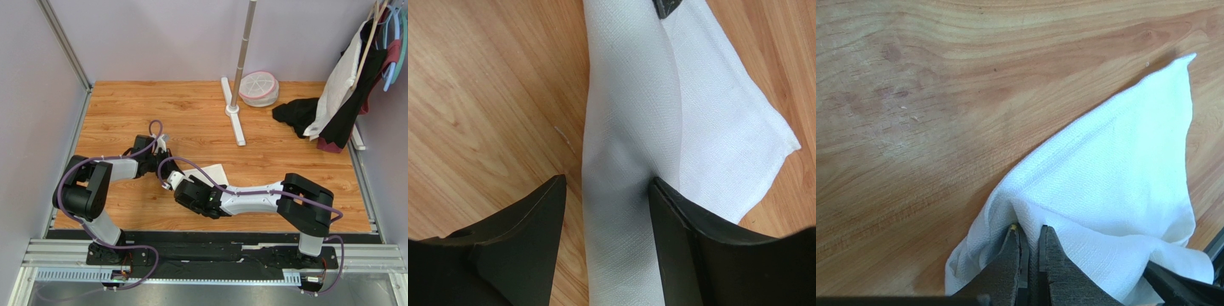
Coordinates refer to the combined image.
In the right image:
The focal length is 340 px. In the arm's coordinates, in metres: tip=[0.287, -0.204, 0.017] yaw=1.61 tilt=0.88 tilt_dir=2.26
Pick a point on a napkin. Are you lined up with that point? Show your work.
Napkin: at (1122, 172)
Where the gripper would land if lowered vertically: (1016, 224)
Gap right in the picture ≈ 0.078 m
Gap up in the picture ≈ 0.008 m
Picture right, in the arm's axes = (cos(yaw), sin(yaw)) = (cos(1.61), sin(1.61)) = (-0.039, 0.999)
Picture up, in the arm's axes = (-sin(yaw), cos(yaw)) = (-0.999, -0.039)
Move = gap right × picture right + gap up × picture up = 0.078 × (-0.039, 0.999) + 0.008 × (-0.999, -0.039) = (-0.011, 0.078) m
Goal = tip + move = (0.287, -0.204) + (-0.011, 0.078) = (0.276, -0.126) m
Length of the move = √((-0.011)² + 0.078²) = 0.079 m
Lined up (within 0.02 m)? 0.079 ≥ 0.02, so no
